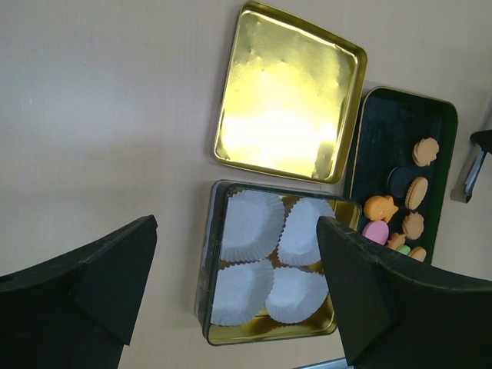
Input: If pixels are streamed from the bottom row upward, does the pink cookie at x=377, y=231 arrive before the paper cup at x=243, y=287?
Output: no
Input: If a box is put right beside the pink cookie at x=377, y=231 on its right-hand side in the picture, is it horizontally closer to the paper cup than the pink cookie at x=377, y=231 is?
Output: no
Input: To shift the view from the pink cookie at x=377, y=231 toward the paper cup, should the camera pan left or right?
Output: left
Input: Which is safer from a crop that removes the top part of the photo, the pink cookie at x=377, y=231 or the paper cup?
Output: the paper cup
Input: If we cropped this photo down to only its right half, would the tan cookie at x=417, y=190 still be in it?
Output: yes
